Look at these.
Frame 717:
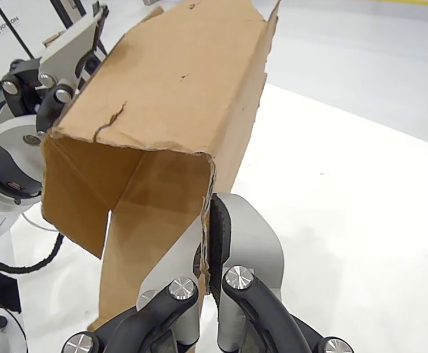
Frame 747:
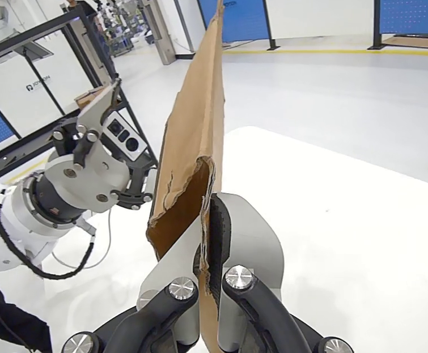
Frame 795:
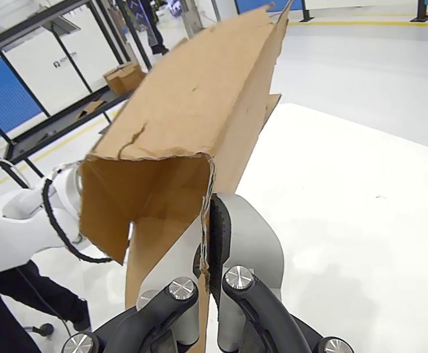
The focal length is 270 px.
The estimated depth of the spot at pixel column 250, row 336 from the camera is 7.7 cm.
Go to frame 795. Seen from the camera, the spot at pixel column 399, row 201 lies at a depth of 36.9 cm.
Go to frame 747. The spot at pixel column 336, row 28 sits 280.8 cm from the camera.
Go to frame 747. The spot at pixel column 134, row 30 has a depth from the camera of 479.4 cm.
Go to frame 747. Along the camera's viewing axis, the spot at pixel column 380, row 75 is 222.6 cm out.
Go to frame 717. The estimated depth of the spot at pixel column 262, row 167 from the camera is 43.1 cm.
